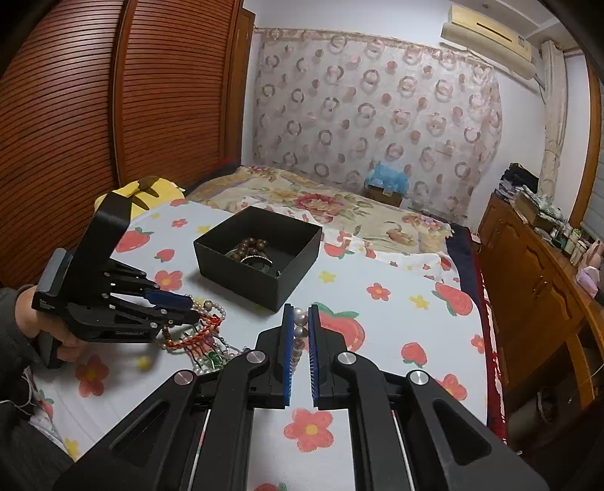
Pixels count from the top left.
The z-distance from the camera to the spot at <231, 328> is 245mm.
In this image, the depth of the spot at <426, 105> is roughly 1429mm.
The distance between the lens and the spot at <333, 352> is 86mm.
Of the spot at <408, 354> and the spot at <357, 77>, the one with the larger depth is the spot at <357, 77>.
